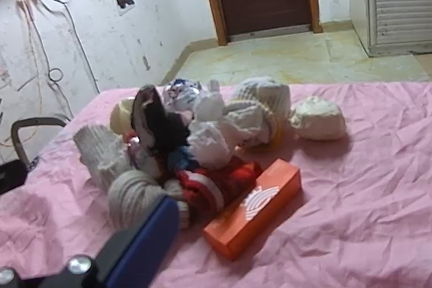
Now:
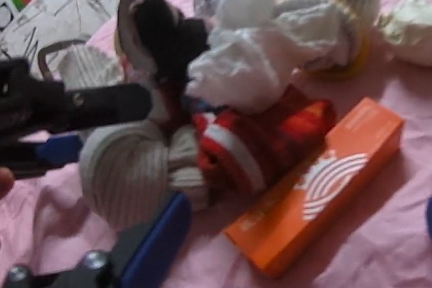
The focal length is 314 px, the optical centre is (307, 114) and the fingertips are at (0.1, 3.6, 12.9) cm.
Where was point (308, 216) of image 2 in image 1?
[248, 218]
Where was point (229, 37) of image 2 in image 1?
[203, 126]
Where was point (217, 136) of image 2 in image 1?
[197, 178]
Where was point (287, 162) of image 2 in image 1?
[236, 192]
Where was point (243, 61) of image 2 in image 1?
[212, 138]
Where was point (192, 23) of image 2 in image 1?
[174, 116]
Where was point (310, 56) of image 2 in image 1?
[246, 137]
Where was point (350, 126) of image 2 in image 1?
[269, 174]
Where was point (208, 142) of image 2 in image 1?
[192, 182]
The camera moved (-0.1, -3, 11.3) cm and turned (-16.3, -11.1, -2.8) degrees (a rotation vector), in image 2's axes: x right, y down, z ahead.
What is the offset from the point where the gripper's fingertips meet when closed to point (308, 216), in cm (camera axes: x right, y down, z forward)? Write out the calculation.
Match in image 1: (248, 218)
Lens distortion: small
Corrected for the turn = (248, 218) rotated by (16.3, 11.1, 2.8) degrees = (309, 123)
Disparity in y = 123 - 216 = -93 px
Pixels from centre = 123 - 114 = 9 px
Depth = (focal length · move down - pixels from centre · move ahead) / disparity = (314 · (-3) - 9 · 11.3) / (-93) = (-942 - 101.7) / (-93) = -1043.7 / (-93) = 11.2 cm
Right of the camera ≈ 0.0 cm
Down from the camera ≈ 3.8 cm
Offset = (right, down, depth) - fingertips = (0.0, 3.8, 11.2) - (0.1, 3.6, 12.9) = (-0.1, 0.2, -1.7) cm
Is that point where the fingertips would close? yes
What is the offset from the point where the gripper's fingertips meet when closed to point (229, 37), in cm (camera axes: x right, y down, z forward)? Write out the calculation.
Match in image 1: (203, 126)
Lens distortion: too large to triangulate
Estimated depth ≈ 11.7 cm
Right of the camera ≈ -3.0 cm
Down from the camera ≈ -3.0 cm
Offset = (right, down, depth) - fingertips = (-3.0, -3.0, 11.7) - (0.1, 3.6, 12.9) = (-3.1, -6.6, -1.2) cm
Is that point where the fingertips would close? no
